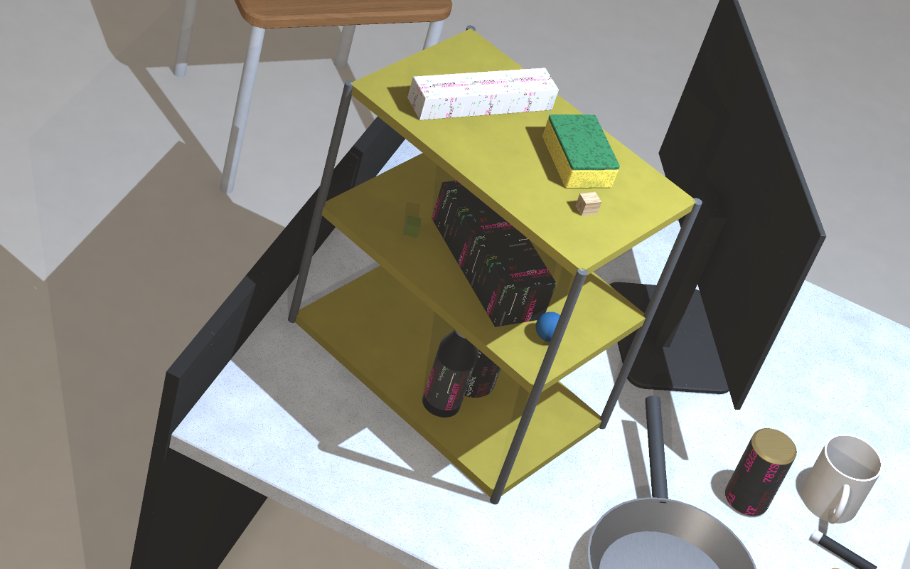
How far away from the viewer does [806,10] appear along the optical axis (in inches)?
194.09

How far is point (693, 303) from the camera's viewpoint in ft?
9.69

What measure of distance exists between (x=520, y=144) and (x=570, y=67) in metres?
2.11

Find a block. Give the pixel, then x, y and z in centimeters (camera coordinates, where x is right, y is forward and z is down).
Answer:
[412, 226], at (-5.8, 256.8, -7.9)

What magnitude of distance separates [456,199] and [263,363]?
1.226ft

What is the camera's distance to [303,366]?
267.7 centimetres

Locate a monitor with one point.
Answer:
[732,228]

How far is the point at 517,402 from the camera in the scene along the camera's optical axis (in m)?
2.70

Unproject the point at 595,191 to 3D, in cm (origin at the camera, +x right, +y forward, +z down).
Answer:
(17.9, 239.6, -11.8)

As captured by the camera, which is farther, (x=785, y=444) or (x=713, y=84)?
(x=713, y=84)

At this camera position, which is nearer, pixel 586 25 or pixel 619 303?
pixel 619 303

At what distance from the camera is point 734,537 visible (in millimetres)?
2574

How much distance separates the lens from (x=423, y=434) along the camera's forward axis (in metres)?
2.63

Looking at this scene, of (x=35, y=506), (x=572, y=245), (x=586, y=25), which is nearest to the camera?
(x=572, y=245)

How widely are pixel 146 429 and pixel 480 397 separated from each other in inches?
36.68

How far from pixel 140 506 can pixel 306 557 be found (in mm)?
302

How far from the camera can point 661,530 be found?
8.538 feet

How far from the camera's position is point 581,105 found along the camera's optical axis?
440.6 cm

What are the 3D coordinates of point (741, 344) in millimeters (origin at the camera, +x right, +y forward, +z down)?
(397, 2601, 83)
